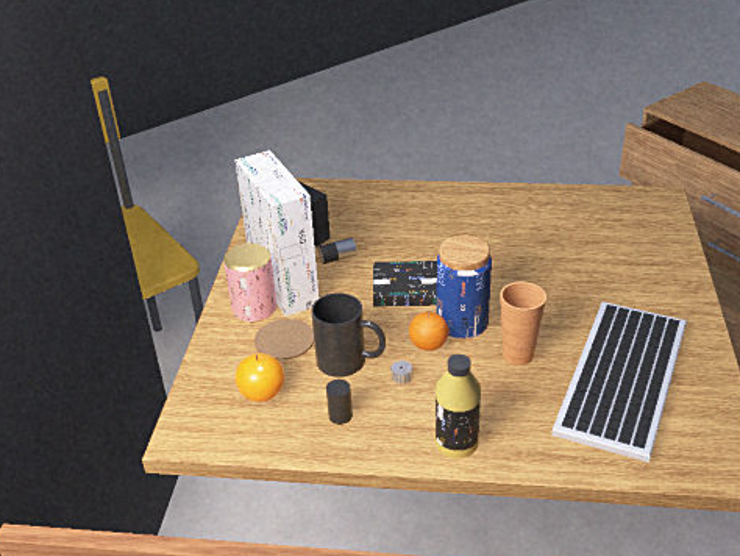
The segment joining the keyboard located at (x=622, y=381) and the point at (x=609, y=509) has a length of 107cm.
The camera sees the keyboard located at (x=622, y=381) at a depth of 130cm.
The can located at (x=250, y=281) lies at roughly 142cm from the camera.
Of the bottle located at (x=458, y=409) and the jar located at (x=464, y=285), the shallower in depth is the bottle.
